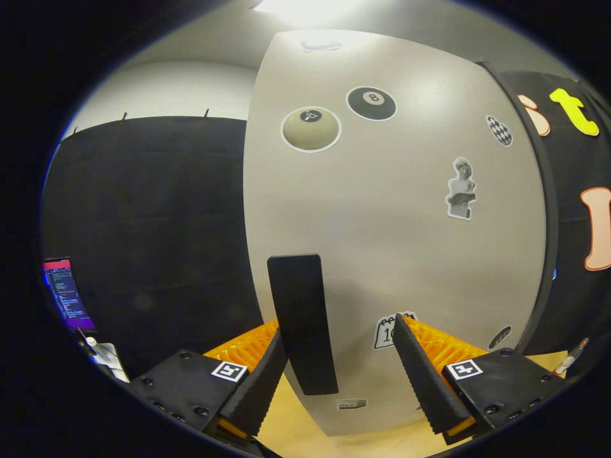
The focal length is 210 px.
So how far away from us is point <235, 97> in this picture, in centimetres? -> ~134.4 centimetres
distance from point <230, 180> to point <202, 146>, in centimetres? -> ~26.8 centimetres
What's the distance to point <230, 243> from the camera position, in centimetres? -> ~93.0 centimetres
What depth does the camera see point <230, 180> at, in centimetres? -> ~96.7 centimetres
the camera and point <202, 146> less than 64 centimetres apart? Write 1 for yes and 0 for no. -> 0
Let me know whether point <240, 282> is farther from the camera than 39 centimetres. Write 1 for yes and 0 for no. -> 1
